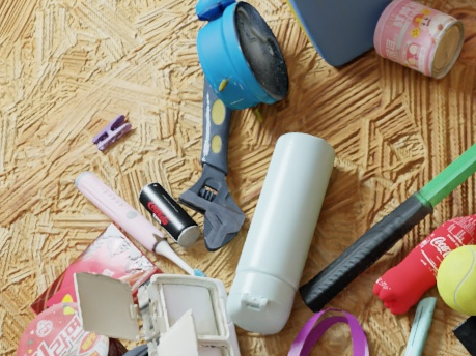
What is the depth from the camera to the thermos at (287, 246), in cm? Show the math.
Edges: (311, 134), (250, 332)
Real size parallel to the image plane ≈ 21.3 cm
Size in the image = √((311 - 250)² + (332 - 134)²) = 207 px
Focal length ≈ 950 px
Depth = focal length · real size / size in the image = 950 · 21.3 / 207 = 97.8 cm
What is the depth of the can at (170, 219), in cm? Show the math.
Edges: (143, 186), (195, 242)
Real size parallel to the image plane ≈ 8.4 cm
Size in the image = √((195 - 143)² + (242 - 186)²) = 76 px
Depth = focal length · real size / size in the image = 950 · 8.4 / 76 = 105.0 cm
